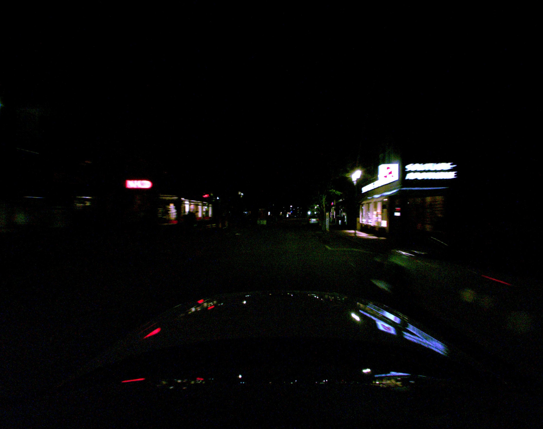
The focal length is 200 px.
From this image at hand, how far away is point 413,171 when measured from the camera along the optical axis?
1128 centimetres

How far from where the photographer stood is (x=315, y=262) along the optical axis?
6.67m

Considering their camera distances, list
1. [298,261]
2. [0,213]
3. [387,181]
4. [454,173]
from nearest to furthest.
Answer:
[298,261] → [454,173] → [387,181] → [0,213]

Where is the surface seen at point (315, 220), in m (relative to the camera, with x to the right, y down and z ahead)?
(5.89, 1.08, 29.57)

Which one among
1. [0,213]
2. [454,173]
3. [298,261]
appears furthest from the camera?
[0,213]

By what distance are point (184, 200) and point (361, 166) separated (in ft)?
62.3

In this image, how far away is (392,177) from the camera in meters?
11.8

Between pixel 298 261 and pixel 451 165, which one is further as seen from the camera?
pixel 451 165

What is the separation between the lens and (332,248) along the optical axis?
936 centimetres

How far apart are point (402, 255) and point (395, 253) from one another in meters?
0.24

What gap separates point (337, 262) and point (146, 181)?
1722cm

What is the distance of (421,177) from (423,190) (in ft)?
2.19

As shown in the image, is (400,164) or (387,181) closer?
(400,164)

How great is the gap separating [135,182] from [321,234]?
16040 mm

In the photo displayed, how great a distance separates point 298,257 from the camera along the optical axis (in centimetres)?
736

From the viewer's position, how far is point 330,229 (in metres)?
21.7

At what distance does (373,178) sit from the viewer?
16462 millimetres

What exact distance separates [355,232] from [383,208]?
438 centimetres

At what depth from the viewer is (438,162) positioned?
11.1m

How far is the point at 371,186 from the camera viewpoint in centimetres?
1627

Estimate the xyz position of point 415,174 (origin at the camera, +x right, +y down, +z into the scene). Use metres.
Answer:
(7.70, -2.12, 11.18)

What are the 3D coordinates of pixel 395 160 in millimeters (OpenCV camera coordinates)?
(7233, -3170, 12259)
